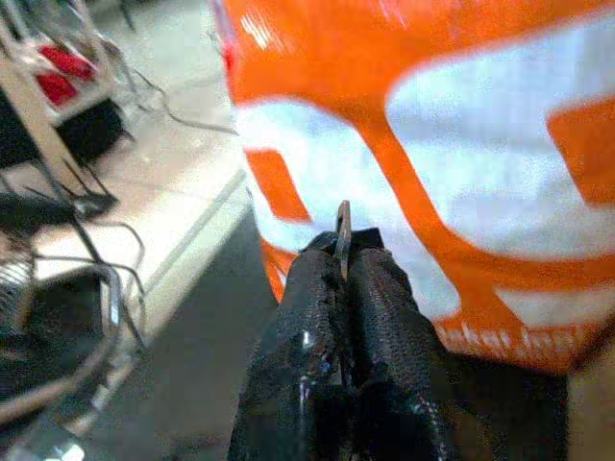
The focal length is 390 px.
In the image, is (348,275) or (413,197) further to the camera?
(413,197)

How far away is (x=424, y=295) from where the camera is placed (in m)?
0.28

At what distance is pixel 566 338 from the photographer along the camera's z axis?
271mm

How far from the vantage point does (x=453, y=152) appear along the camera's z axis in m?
0.19

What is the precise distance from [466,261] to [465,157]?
0.253 feet

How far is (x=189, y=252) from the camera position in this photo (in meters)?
1.15

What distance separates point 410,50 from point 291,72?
0.07m

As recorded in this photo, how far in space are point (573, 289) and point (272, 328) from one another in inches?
9.23

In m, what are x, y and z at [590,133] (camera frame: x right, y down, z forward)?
(0.120, -0.039, 0.161)

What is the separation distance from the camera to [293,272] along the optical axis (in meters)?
0.09

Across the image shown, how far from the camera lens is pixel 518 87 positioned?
159 millimetres

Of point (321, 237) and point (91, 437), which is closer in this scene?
point (321, 237)

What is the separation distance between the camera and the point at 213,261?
469 millimetres

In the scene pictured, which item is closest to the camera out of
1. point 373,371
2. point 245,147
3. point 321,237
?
point 373,371

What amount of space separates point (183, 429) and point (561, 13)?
383mm

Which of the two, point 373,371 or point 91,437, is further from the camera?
point 91,437

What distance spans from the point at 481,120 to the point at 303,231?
0.517 feet

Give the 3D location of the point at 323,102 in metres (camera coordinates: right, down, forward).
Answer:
(0.010, -0.070, 0.216)

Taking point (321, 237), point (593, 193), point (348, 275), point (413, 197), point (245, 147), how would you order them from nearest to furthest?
point (348, 275) → point (321, 237) → point (593, 193) → point (413, 197) → point (245, 147)

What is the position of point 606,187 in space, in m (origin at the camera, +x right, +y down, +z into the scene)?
(0.139, -0.018, 0.176)

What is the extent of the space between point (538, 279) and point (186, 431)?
1.002 ft

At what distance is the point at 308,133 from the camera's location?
23.7 centimetres

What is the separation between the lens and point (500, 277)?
0.779 feet
